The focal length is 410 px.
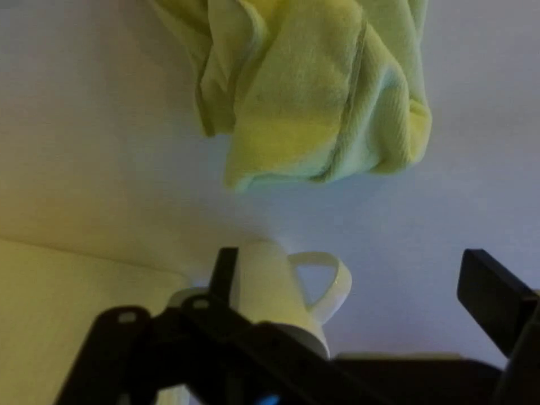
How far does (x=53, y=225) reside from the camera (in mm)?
335

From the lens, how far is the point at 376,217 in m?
0.353

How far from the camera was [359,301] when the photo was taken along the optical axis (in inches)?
15.57

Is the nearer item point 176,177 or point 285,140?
point 285,140

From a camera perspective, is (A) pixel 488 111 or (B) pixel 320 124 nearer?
(B) pixel 320 124

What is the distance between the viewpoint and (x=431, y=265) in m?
0.380

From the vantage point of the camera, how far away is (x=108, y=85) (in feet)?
0.941

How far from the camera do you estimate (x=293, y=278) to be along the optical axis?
1.036 feet

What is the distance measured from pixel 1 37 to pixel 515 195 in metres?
0.402

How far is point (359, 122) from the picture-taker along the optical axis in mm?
241

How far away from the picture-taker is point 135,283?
1.131 ft

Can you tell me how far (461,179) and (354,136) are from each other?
14.5 centimetres

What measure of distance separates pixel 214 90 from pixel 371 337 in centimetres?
29.4

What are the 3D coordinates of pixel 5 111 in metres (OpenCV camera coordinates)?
(-0.184, -0.064, 0.290)

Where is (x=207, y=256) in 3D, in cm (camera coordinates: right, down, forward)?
(-5.4, 4.7, 35.9)

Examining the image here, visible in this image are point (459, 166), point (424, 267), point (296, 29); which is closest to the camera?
point (296, 29)

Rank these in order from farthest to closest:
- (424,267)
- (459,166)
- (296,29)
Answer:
(424,267)
(459,166)
(296,29)

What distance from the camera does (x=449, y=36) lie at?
285 millimetres

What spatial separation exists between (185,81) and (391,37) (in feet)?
0.459

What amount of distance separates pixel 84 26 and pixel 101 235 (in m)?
0.161

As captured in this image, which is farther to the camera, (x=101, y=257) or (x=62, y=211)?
(x=101, y=257)

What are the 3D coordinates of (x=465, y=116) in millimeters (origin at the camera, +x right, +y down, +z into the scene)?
(149, -66, 313)

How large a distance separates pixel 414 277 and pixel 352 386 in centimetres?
33.6
